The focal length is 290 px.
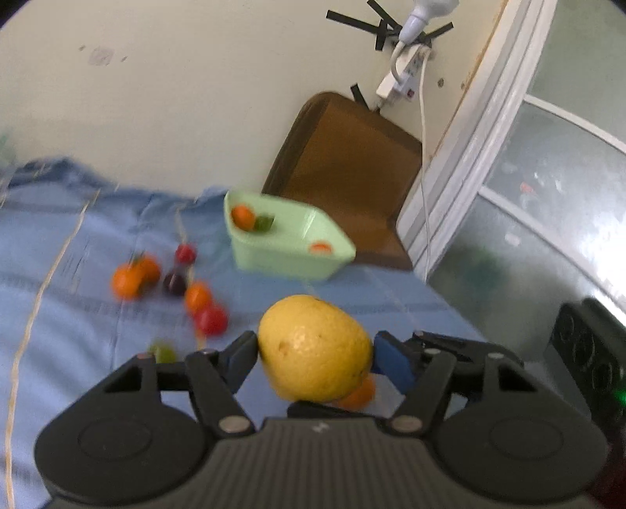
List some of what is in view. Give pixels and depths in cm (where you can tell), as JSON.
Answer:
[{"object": "yellow lemon", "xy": [315, 349], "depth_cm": 12.1}, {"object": "mint-green tub", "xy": [290, 243]}]

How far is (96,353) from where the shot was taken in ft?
0.54

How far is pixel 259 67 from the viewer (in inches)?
14.62

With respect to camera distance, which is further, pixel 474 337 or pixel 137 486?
pixel 474 337

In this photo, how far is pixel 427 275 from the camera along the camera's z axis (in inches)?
27.56

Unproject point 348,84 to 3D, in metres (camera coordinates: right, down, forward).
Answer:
(0.051, -0.342, 0.461)

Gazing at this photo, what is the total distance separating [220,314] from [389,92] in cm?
48.3

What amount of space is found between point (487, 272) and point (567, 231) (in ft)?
0.72

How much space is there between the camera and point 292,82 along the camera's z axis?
0.41 meters

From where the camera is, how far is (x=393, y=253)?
25.18 inches

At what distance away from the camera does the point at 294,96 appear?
0.43m

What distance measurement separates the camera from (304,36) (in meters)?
0.37

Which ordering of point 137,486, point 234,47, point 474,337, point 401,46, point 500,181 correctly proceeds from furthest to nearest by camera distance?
point 500,181
point 474,337
point 401,46
point 234,47
point 137,486

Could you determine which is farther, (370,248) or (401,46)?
(370,248)

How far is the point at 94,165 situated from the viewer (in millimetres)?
331

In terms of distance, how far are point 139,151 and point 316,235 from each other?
32.4 centimetres

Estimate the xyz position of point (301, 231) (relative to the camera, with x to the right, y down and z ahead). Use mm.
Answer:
(-34, -65, 495)

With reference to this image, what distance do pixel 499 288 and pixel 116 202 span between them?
751 millimetres
